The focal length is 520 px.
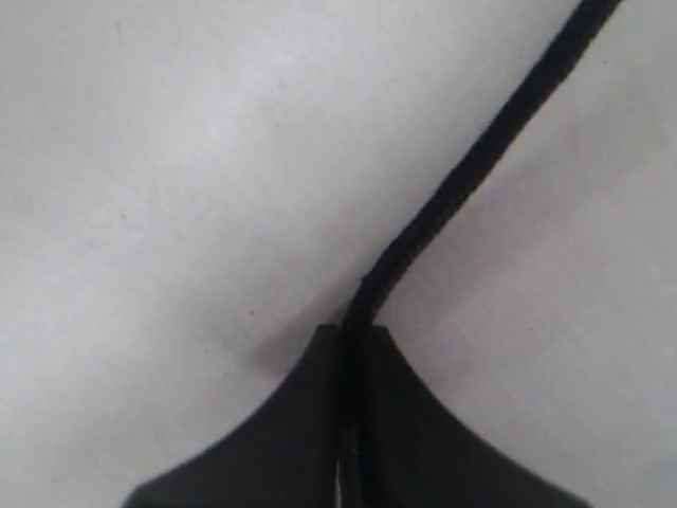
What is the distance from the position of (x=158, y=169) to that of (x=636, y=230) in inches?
4.32

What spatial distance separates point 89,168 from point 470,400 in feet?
0.349

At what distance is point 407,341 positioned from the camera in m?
0.126

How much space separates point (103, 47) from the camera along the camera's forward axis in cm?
11.7

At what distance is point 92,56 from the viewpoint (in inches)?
4.62

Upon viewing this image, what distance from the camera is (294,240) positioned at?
123mm

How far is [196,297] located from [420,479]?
8.0 centimetres

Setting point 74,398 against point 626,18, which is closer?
point 626,18

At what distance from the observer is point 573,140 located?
0.378 ft

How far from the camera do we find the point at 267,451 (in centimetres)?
6.8

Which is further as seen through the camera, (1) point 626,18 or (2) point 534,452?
(2) point 534,452

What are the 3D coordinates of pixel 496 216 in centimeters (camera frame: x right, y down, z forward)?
(3.6, -0.4, 11.9)

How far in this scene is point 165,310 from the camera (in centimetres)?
12.8

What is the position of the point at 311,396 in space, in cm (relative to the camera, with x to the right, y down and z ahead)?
(-0.4, 2.7, 8.5)

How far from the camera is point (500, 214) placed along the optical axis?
0.119 meters

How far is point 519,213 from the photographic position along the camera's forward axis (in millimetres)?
119

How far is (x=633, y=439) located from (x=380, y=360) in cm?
7.5

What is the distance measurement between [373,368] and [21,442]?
0.103m

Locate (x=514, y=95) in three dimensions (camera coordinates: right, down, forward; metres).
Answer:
(0.038, -0.029, 0.112)

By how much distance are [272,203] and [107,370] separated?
6.0 centimetres

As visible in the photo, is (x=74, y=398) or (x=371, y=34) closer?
(x=371, y=34)
